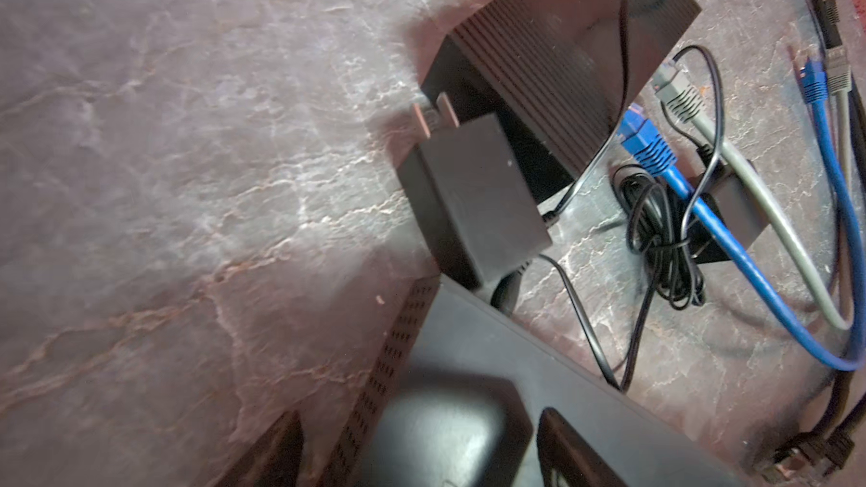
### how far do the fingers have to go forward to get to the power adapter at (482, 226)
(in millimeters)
It's 32 millimeters.

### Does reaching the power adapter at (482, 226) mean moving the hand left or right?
I'm going with right.

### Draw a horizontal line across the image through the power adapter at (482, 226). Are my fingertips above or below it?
The fingertips appear below the power adapter at (482, 226) in the image.

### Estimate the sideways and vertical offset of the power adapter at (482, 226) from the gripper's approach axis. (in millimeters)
It's 21 millimeters to the right and 46 millimeters up in the gripper's frame.

